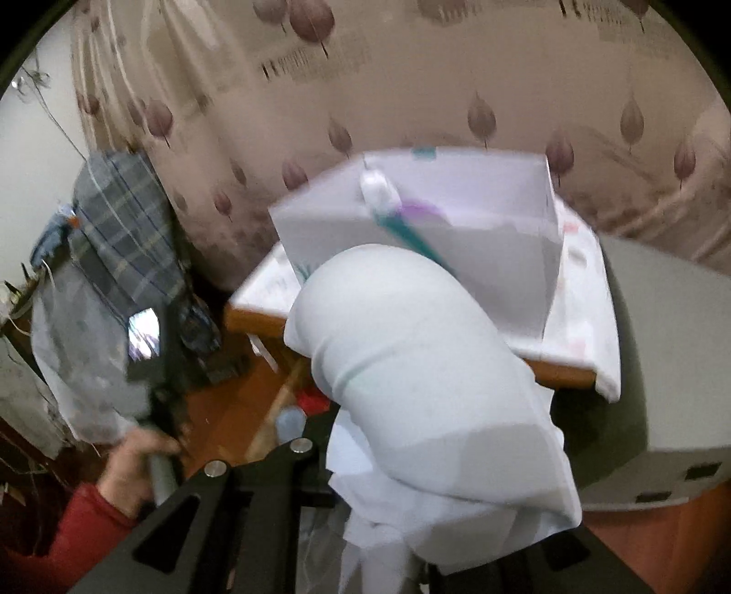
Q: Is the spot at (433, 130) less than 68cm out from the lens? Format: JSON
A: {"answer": true}
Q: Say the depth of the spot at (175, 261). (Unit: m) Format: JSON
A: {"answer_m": 0.917}
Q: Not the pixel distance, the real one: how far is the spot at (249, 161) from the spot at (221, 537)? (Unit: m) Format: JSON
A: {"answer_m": 0.733}
